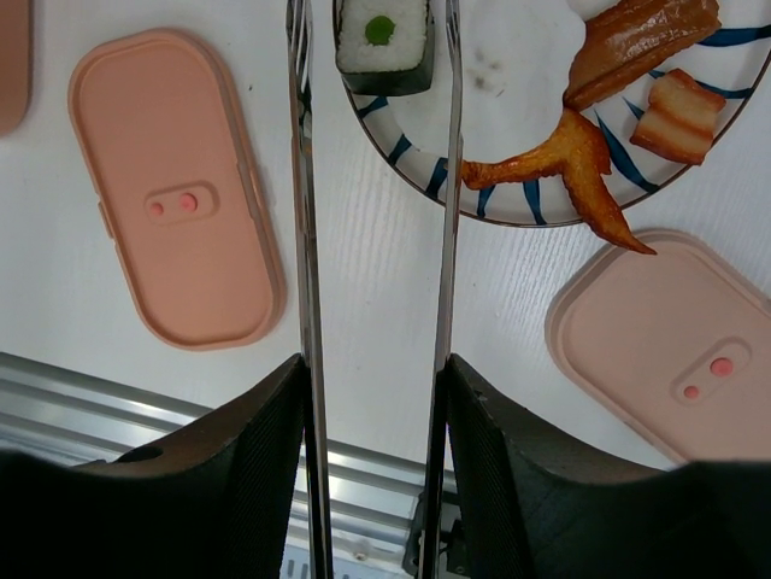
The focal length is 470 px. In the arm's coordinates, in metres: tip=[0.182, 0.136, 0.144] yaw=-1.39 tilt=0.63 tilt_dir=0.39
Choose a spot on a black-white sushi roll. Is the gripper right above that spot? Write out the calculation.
Black-white sushi roll: pixel (383, 39)
Going straight down, the gripper lands at: (410, 269)
Gap right in the picture ≈ -0.011 m
Gap up in the picture ≈ 0.114 m
Picture right, in the arm's axes = (cos(yaw), sin(yaw)) = (cos(-1.39), sin(-1.39)) = (0.180, -0.984)
Picture up, in the arm's axes = (-sin(yaw), cos(yaw)) = (0.984, 0.180)
Move = gap right × picture right + gap up × picture up = -0.011 × (0.180, -0.984) + 0.114 × (0.984, 0.180) = (0.110, 0.031) m
New position = tip + move = (0.182, 0.136) + (0.110, 0.031) = (0.292, 0.167) m
Distance to move = √(0.110² + 0.031²) = 0.114 m
Lined up (within 0.02 m)? 0.114 ≥ 0.02, so no
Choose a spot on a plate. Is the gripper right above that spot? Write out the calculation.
Plate: pixel (729, 63)
Going straight down, the gripper lands at: (410, 269)
Gap right in the picture ≈ 0.148 m
Gap up in the picture ≈ 0.107 m
Picture right, in the arm's axes = (cos(yaw), sin(yaw)) = (cos(-1.39), sin(-1.39)) = (0.180, -0.984)
Picture up, in the arm's axes = (-sin(yaw), cos(yaw)) = (0.984, 0.180)
Move = gap right × picture right + gap up × picture up = 0.148 × (0.180, -0.984) + 0.107 × (0.984, 0.180) = (0.132, -0.126) m
New position = tip + move = (0.182, 0.136) + (0.132, -0.126) = (0.314, 0.010) m
Distance to move = √(0.132² + (-0.126)²) = 0.182 m
Lined up (within 0.02 m)? 0.182 ≥ 0.02, so no
